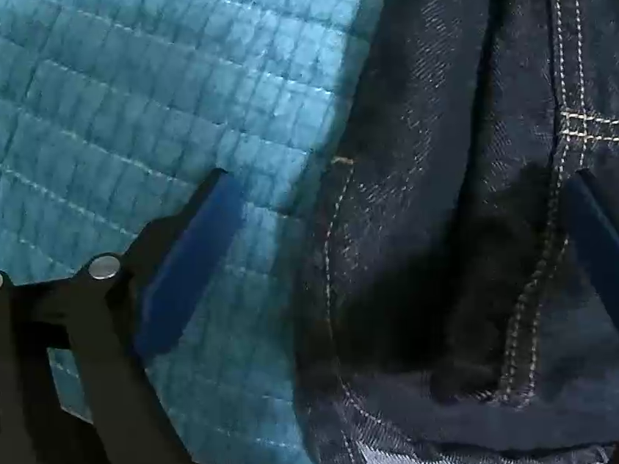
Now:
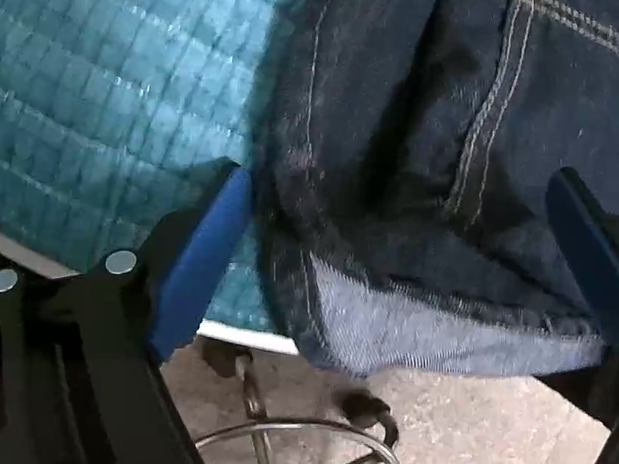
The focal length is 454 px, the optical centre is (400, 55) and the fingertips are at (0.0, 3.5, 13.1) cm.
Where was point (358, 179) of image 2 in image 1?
[395, 370]
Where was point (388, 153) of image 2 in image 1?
[421, 340]
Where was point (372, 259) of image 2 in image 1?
[420, 433]
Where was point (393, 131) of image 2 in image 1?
[424, 319]
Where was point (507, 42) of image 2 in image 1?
[555, 196]
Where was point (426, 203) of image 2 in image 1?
[473, 396]
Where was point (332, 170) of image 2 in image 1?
[366, 368]
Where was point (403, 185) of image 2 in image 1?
[445, 379]
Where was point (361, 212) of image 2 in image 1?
[402, 397]
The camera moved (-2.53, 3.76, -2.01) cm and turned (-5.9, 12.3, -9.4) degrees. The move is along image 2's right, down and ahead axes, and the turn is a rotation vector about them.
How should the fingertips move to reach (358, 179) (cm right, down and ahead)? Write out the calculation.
Same point in image 1: (395, 370)
Lens distortion: too large to triangulate
Depth ≈ 12.4 cm
Right of the camera = (x - centre x) × depth / focal length = (358 - 400) × 12.4 / 454 = -1.1 cm
Down from the camera = (y - centre y) × depth / focal length = (179 - 55) × 12.4 / 454 = 3.4 cm
Offset = (right, down, depth) - fingertips = (-1.1, 3.4, 12.4) - (0.0, 3.5, 13.1) = (-1.1, -0.1, -0.7) cm
Would closing now pinch that exact spot? yes
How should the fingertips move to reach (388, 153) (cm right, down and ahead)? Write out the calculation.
Same point in image 1: (421, 340)
Lens distortion: too large to triangulate
Depth ≈ 13.1 cm
Right of the camera = (x - centre x) × depth / focal length = (388 - 400) × 13.1 / 454 = -0.3 cm
Down from the camera = (y - centre y) × depth / focal length = (153 - 55) × 13.1 / 454 = 2.8 cm
Offset = (right, down, depth) - fingertips = (-0.3, 2.8, 13.1) - (0.0, 3.5, 13.1) = (-0.3, -0.7, 0.0) cm
Would closing now pinch that exact spot? yes
